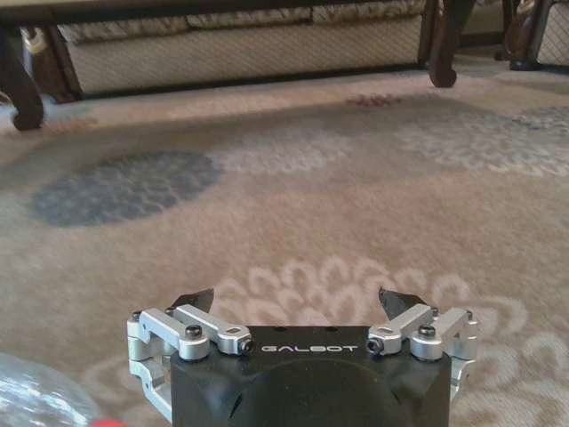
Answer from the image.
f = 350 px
| sensor-to-spot at pixel (548, 214) distance | 0.491 m |
| distance the bottle at (36, 391) to the spot at pixel (93, 84) | 1.719 m |
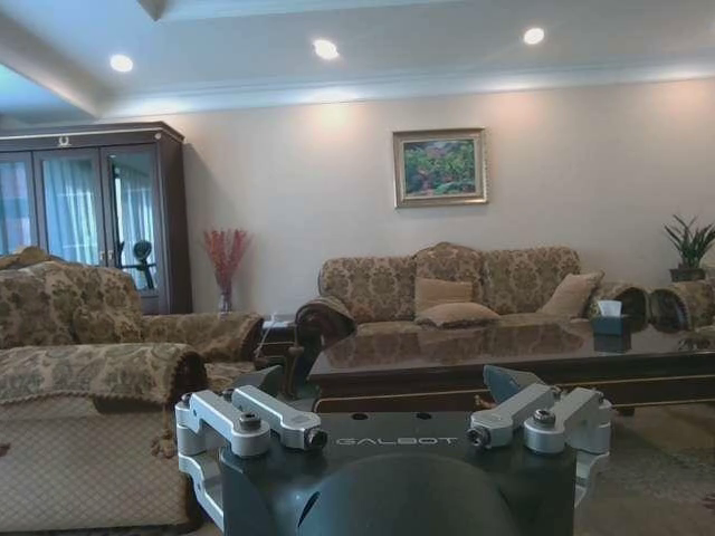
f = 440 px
| sensor-to-spot at pixel (647, 161) distance | 3.769 m |
| distance the spot at pixel (107, 46) to the spot at pixel (639, 390) | 3.785 m |
